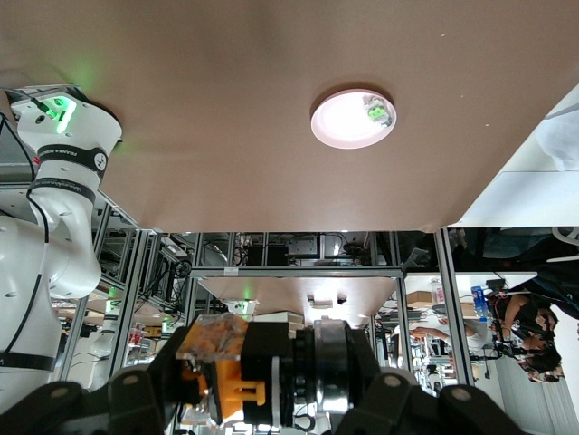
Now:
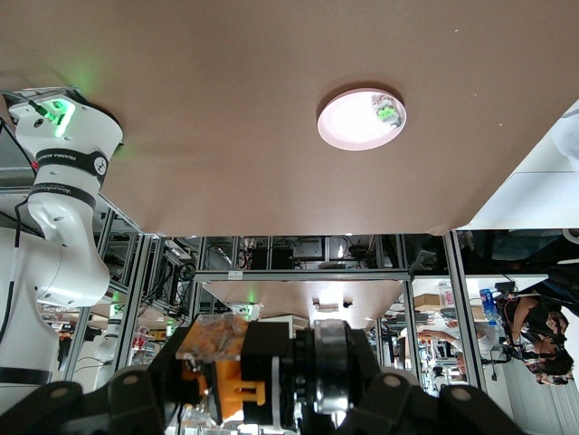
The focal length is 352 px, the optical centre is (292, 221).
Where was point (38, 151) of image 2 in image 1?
[40, 147]
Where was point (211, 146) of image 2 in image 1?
[208, 143]
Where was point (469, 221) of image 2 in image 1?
[460, 219]
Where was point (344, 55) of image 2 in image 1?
[336, 57]
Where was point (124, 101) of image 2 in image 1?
[123, 99]
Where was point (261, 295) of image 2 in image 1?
[256, 292]
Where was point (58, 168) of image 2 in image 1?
[59, 163]
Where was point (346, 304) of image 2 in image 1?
[340, 301]
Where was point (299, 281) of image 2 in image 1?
[294, 277]
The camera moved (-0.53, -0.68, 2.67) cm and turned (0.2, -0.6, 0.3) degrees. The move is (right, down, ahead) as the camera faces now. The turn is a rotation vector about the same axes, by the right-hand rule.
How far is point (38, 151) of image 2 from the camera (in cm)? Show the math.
Match in image 1: (40, 147)
Lens distortion: small
Corrected for the turn = (40, 147) rotated by (-0.2, 0.6, -0.3) degrees = (45, 150)
Disparity in x = 45 - 38 = 7 px, too small to triangulate
Estimated depth ~ 69.1 cm
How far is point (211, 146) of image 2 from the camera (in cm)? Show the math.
Match in image 1: (208, 143)
Lens distortion: small
Corrected for the turn = (208, 143) rotated by (-0.2, 0.6, -0.3) degrees = (212, 145)
Disparity in x = 212 - 211 = 1 px, too small to triangulate
Estimated depth ~ 84.5 cm
